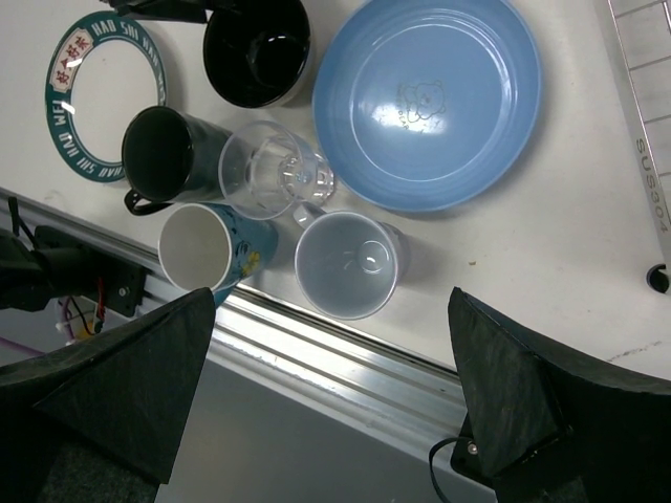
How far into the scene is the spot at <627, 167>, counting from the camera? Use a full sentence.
Relative to the camera, the spot at <627, 167> sits at a depth of 0.329 m.
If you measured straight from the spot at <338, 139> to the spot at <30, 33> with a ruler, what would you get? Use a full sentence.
The straight-line distance between the spot at <338, 139> and the spot at <30, 33> is 0.491 m.
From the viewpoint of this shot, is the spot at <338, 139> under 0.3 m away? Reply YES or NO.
NO
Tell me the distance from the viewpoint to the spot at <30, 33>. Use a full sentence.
The camera is separated from the spot at <30, 33> by 0.559 m.
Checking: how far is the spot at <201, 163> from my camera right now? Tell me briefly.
The scene depth at the spot at <201, 163> is 0.378 m.
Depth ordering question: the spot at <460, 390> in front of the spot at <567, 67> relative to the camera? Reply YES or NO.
NO
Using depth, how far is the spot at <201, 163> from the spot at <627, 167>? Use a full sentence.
The spot at <201, 163> and the spot at <627, 167> sit about 0.363 m from each other.
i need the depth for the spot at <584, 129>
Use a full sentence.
The z-distance from the camera to the spot at <584, 129> is 0.337 m.
